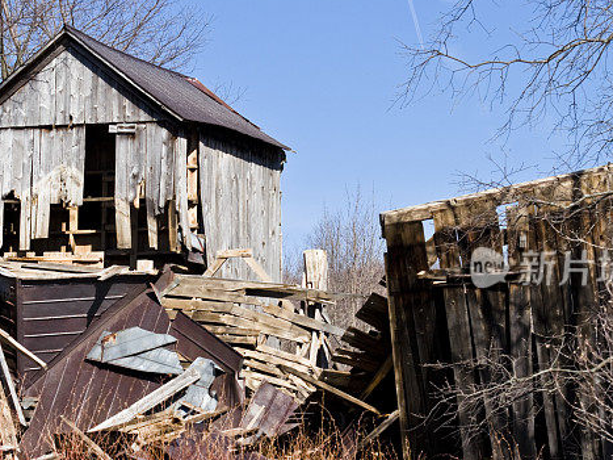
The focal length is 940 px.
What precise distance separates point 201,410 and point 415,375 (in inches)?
141

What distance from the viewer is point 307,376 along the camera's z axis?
1278cm

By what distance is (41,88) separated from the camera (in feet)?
66.0

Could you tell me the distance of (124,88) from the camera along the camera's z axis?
19869 millimetres

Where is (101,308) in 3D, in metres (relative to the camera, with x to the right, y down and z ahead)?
(-2.98, 1.13, 13.44)

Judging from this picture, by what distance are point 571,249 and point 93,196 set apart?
50.7ft

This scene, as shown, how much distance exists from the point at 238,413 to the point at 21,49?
2047 cm

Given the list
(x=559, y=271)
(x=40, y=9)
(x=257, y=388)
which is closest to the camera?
(x=559, y=271)

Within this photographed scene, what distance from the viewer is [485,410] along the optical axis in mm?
9392

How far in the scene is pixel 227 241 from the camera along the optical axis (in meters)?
21.3

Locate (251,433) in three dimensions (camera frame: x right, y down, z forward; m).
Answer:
(-0.69, 2.54, 11.62)

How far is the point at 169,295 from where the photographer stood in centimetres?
1398

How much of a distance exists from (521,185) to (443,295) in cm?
141

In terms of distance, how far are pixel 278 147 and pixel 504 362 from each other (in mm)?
15325

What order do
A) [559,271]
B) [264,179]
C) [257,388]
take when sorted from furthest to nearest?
[264,179] → [257,388] → [559,271]

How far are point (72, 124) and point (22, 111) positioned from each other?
1.17m

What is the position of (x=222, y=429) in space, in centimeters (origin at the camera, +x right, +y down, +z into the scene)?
(-106, 251, 1171)

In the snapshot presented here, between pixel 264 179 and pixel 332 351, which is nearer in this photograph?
pixel 332 351

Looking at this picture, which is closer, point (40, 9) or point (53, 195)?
point (53, 195)

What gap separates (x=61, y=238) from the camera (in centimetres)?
2073

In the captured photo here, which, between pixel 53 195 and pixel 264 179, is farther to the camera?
pixel 264 179

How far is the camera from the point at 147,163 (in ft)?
64.3

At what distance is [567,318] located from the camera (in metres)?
9.18
